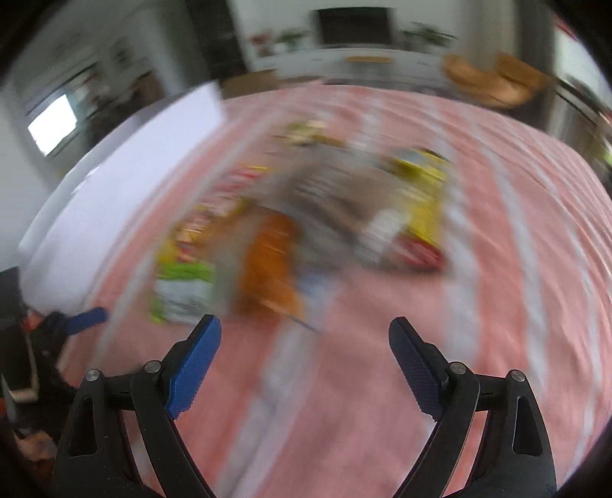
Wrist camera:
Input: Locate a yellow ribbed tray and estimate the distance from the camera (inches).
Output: yellow ribbed tray not visible
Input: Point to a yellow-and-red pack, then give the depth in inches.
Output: <425, 207>, 7 in
